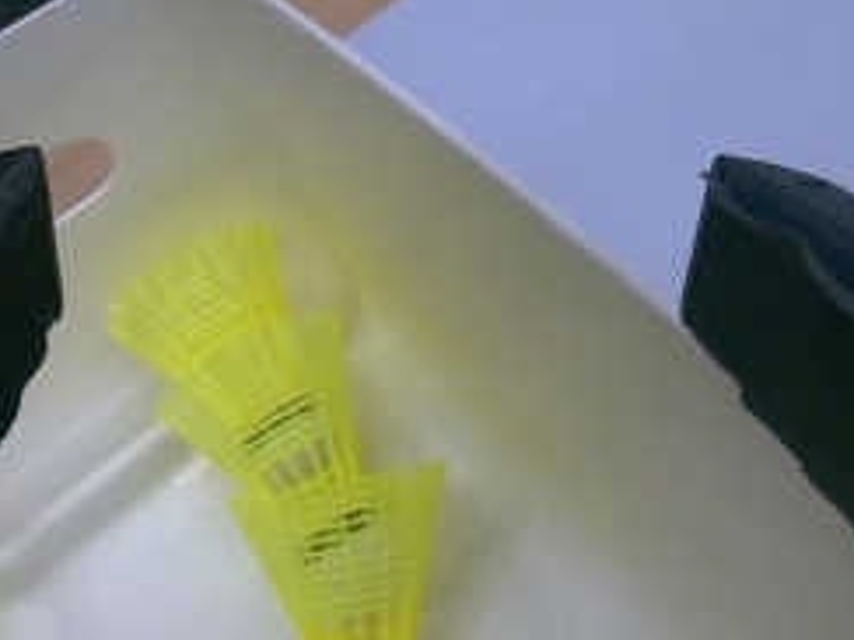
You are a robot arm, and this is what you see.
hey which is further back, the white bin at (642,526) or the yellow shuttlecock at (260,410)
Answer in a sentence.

Out of the white bin at (642,526) and the yellow shuttlecock at (260,410), the one further from the camera is the yellow shuttlecock.

